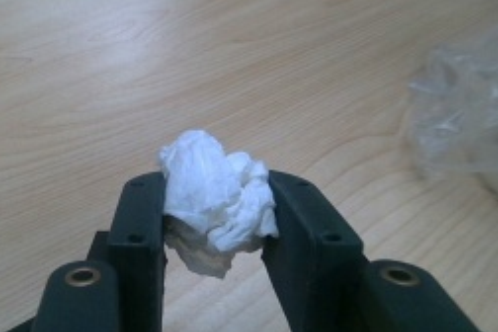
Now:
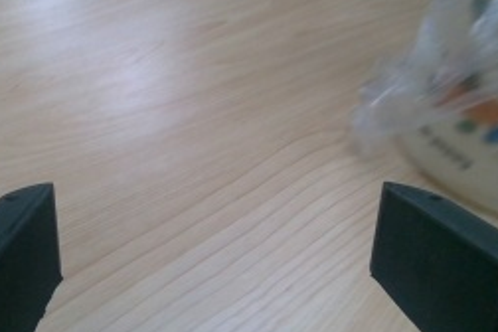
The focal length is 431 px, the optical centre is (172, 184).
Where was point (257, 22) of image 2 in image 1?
out of view
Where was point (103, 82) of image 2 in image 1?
[94, 66]
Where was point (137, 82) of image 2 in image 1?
[135, 66]
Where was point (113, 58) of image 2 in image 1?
[106, 33]
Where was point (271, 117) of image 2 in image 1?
[302, 117]
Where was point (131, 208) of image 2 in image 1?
hidden
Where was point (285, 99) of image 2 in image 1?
[317, 92]
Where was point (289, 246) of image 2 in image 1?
hidden
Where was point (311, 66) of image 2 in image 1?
[346, 46]
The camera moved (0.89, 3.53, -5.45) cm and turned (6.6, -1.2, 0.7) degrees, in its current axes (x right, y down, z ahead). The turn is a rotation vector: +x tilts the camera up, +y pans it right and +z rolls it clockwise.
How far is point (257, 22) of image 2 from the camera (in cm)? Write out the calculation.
Same point in image 1: out of view, so can't triangulate
Estimated depth ≈ 38.8 cm
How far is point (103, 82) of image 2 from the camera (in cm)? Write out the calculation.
Same point in image 1: (94, 66)
Lens distortion: small
With the camera's turn undone = (94, 66) rotated by (-6.6, 1.2, -0.7) degrees = (104, 119)
Shift in y = 119 - 82 = 37 px
Pixels from centre = 119 - 184 = -65 px
Depth = (focal length · move down - pixels from centre · move ahead) / shift = (431 · 3.53 - (-65) · (-5.45)) / 37 = (1521.43 - 354.25) / 37 = 1167.18 / 37 = 31.5 cm
